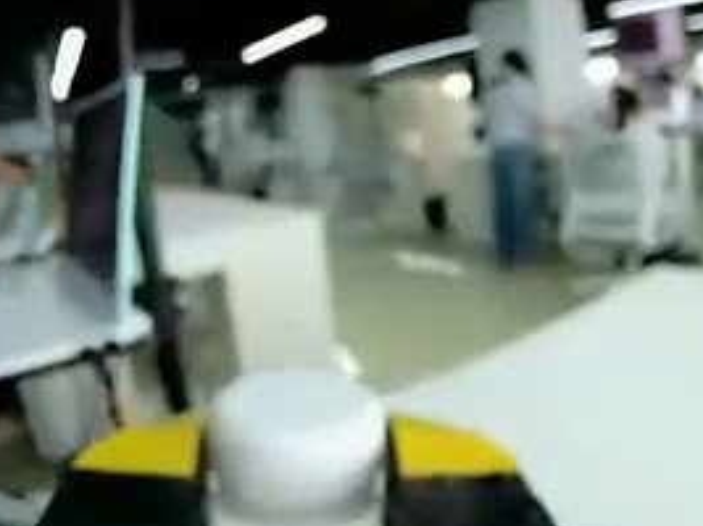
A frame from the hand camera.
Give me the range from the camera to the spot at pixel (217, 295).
around 1.98 metres

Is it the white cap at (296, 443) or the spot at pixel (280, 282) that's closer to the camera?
the white cap at (296, 443)

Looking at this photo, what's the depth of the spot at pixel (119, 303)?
around 0.50 metres

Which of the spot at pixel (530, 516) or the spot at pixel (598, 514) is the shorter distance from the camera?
the spot at pixel (530, 516)

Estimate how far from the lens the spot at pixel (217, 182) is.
around 4.94 metres

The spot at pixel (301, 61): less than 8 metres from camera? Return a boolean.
true

